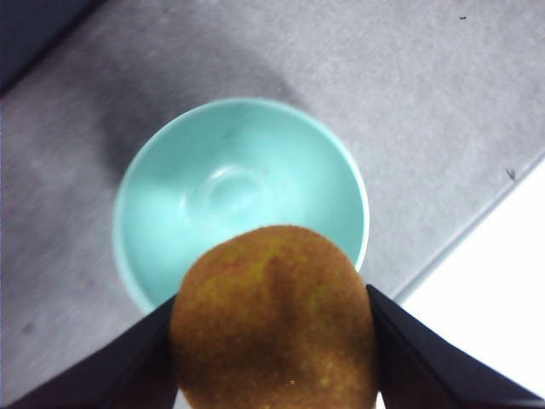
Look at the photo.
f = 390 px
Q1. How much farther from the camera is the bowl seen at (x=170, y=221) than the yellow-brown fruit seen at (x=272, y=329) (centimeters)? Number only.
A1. 13.9

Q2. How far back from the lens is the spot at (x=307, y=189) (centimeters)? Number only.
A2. 23.2

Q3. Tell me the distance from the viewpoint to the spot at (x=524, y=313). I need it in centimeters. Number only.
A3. 27.7

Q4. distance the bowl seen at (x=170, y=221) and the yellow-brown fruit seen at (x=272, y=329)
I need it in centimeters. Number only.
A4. 15.2

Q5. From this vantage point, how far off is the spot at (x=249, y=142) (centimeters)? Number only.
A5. 21.9

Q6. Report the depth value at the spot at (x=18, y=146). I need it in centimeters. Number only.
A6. 21.7

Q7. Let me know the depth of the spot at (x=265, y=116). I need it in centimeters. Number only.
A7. 19.6

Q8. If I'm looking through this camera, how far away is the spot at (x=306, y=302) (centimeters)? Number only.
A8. 8.7

